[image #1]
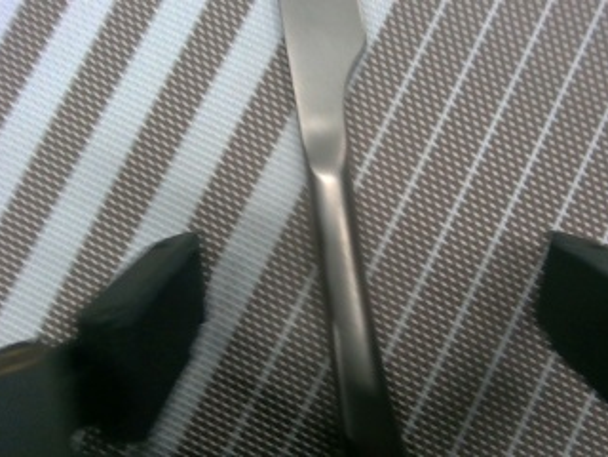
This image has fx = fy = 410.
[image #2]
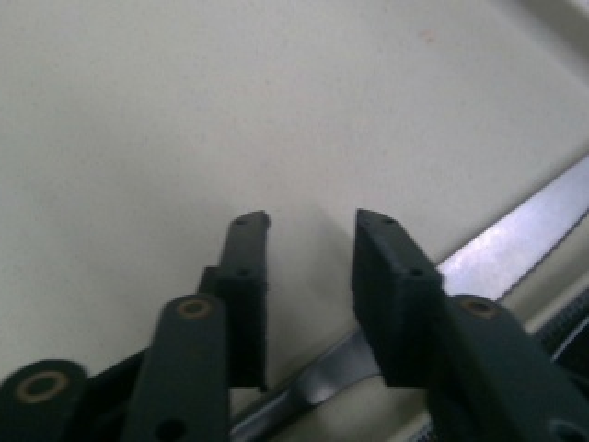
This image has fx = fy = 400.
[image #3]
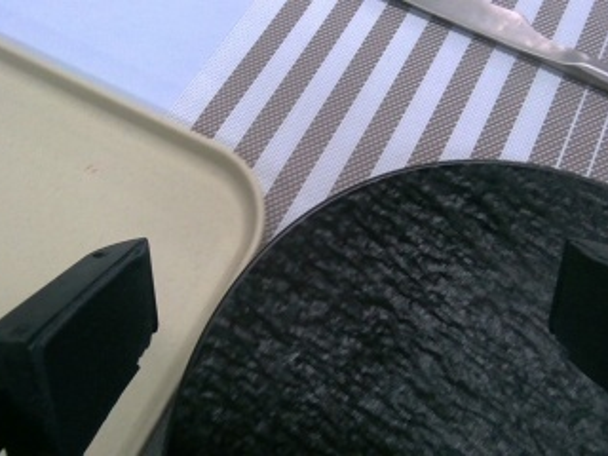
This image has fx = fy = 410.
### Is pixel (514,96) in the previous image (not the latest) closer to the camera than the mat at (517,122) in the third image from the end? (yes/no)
no

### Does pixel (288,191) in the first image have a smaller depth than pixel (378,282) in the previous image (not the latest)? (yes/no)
no

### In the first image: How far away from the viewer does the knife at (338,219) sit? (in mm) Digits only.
101

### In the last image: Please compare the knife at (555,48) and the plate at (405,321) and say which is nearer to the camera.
plate

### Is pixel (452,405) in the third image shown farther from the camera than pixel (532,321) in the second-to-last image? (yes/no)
yes

